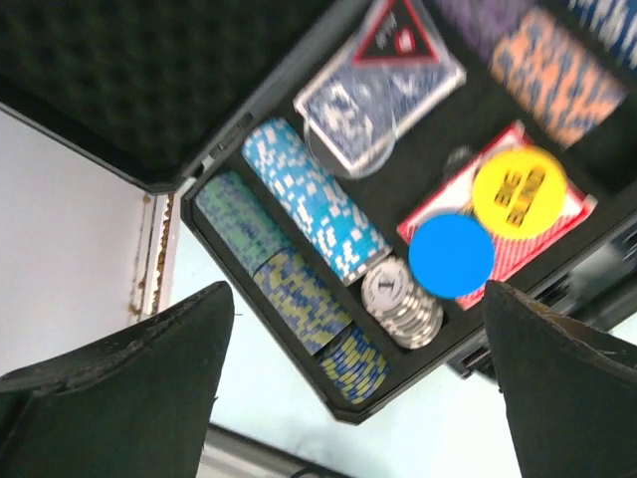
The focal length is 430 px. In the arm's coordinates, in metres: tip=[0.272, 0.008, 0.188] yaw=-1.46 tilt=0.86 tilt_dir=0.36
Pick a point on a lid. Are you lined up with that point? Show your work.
Lid: at (125, 75)
Where the gripper would land if lowered vertically: (410, 260)
Error right in the picture ~ -0.182 m
Error up in the picture ~ 0.120 m
Picture right, in the arm's axes = (cos(yaw), sin(yaw)) = (cos(-1.46), sin(-1.46)) = (0.111, -0.994)
Picture up, in the arm's axes = (-sin(yaw), cos(yaw)) = (0.994, 0.111)
Move = error right * picture right + error up * picture up = -0.182 * (0.111, -0.994) + 0.120 * (0.994, 0.111) = (0.099, 0.194) m
Target = tip + move = (0.272, 0.008) + (0.099, 0.194) = (0.371, 0.202) m
Length of the move = sqrt(0.099**2 + 0.194**2) = 0.218 m
Lined up (within 0.02 m)? 0.218 >= 0.02, so no
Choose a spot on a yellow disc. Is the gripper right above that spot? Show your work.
Yellow disc: at (522, 179)
Where the gripper would land if lowered vertically: (410, 260)
Error right in the picture ~ 0.063 m
Error up in the picture ~ 0.046 m
Picture right, in the arm's axes = (cos(yaw), sin(yaw)) = (cos(-1.46), sin(-1.46)) = (0.111, -0.994)
Picture up, in the arm's axes = (-sin(yaw), cos(yaw)) = (0.994, 0.111)
Move = error right * picture right + error up * picture up = 0.063 * (0.111, -0.994) + 0.046 * (0.994, 0.111) = (0.053, -0.058) m
Target = tip + move = (0.272, 0.008) + (0.053, -0.058) = (0.325, -0.050) m
Length of the move = sqrt(0.053**2 + (-0.058)**2) = 0.079 m
Lined up (within 0.02 m)? 0.079 >= 0.02, so no
